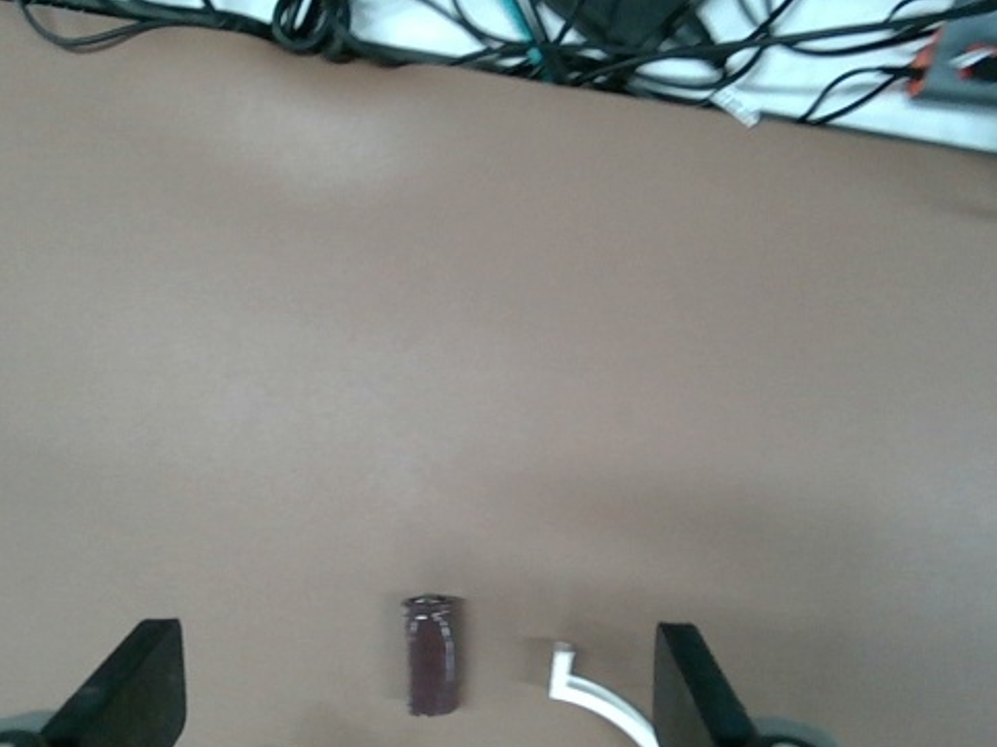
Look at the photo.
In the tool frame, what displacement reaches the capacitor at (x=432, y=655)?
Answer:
0.4 inches left, 5.0 inches down, 10.9 inches forward
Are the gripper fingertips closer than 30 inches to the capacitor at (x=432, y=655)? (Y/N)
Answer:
Y
